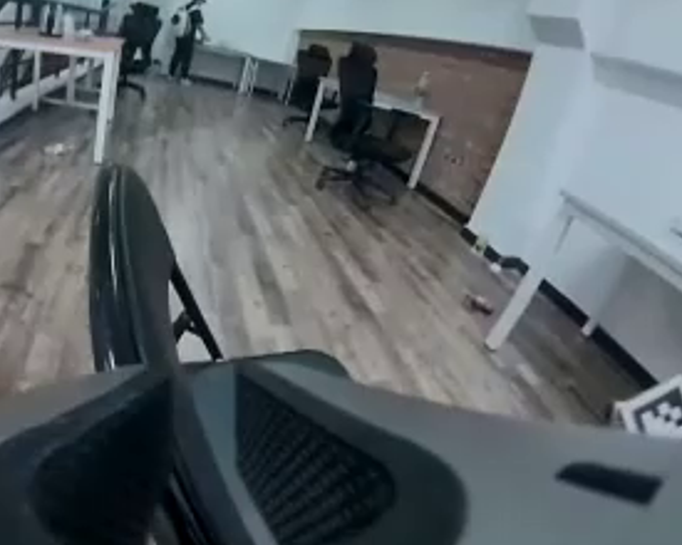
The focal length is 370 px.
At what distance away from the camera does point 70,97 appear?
2639 mm

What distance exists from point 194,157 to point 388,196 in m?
1.698

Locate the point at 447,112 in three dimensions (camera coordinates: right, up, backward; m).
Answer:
(1.060, 1.426, -3.442)

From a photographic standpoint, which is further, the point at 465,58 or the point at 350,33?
the point at 350,33

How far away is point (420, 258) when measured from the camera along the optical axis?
248.1 cm

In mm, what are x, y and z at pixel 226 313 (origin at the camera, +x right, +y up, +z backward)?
(-419, -166, -1404)

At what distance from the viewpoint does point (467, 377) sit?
1.658 meters

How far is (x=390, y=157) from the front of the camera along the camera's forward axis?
9.559 ft

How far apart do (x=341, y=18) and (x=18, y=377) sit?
574.9 cm

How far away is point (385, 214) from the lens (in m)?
2.981

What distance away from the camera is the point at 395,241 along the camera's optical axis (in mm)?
2580

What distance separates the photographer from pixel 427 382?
60.61 inches

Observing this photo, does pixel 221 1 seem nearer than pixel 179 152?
No

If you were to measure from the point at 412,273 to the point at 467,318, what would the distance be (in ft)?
1.293

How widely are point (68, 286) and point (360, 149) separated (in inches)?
89.23

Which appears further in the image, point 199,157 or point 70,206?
point 199,157

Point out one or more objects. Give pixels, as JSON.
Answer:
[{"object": "backrest", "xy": [117, 276]}]

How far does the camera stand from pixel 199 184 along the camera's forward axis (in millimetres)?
2289
